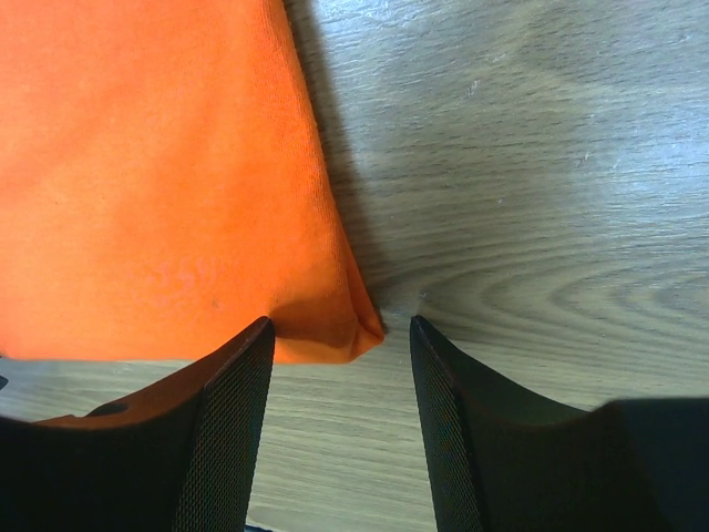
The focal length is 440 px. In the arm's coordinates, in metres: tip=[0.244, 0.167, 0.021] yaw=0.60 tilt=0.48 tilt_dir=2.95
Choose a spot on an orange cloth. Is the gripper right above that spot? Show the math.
Orange cloth: at (168, 215)
Going straight down, the gripper lands at: (339, 325)
Offset right in the image ~ -0.060 m
Offset up in the image ~ 0.033 m
Image right, in the arm's axes = (cos(yaw), sin(yaw)) = (cos(0.60), sin(0.60)) = (0.825, 0.565)
Image up, in the arm's axes = (-sin(yaw), cos(yaw)) = (-0.565, 0.825)
Move = offset right * image right + offset up * image up = -0.060 * (0.825, 0.565) + 0.033 * (-0.565, 0.825) = (-0.068, -0.007) m
Goal = tip + move = (0.244, 0.167) + (-0.068, -0.007) = (0.176, 0.160) m
Length of the move = sqrt((-0.068)**2 + (-0.007)**2) = 0.068 m
Lined up (within 0.02 m)? 0.068 >= 0.02, so no
